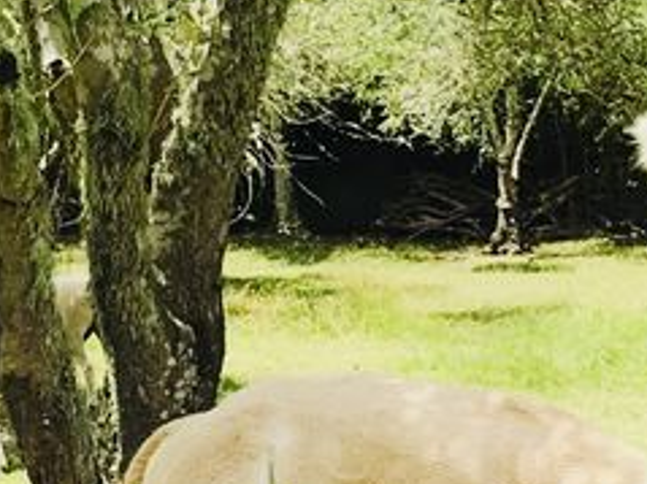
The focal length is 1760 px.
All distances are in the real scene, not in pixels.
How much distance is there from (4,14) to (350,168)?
1285 inches

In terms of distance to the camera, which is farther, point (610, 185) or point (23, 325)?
point (610, 185)

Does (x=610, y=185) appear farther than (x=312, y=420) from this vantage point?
Yes

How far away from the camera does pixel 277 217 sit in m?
39.3

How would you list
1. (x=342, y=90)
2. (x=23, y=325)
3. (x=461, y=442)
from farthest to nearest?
(x=342, y=90), (x=23, y=325), (x=461, y=442)

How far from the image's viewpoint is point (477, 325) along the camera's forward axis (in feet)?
77.5

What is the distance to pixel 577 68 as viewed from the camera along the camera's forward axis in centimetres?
2584

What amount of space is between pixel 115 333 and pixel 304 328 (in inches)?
645

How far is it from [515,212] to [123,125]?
2835 cm

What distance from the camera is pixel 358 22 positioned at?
30.1 meters

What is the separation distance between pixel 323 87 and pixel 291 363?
11990mm

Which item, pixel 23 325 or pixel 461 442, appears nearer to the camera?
pixel 461 442

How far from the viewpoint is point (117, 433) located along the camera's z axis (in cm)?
726

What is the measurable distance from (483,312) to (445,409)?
19.8 metres

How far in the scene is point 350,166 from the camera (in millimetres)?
38778

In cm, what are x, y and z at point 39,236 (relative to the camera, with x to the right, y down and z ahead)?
(-107, -2, 675)

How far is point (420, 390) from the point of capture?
5.66m

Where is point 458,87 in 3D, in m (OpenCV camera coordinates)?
(2.38, -2.71, 30.92)

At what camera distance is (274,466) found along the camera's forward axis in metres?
5.55

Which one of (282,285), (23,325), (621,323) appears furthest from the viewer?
(282,285)

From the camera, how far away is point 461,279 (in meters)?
30.0

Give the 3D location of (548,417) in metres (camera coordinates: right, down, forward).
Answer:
(0.70, 0.55, 5.48)

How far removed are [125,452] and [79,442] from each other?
0.23 meters
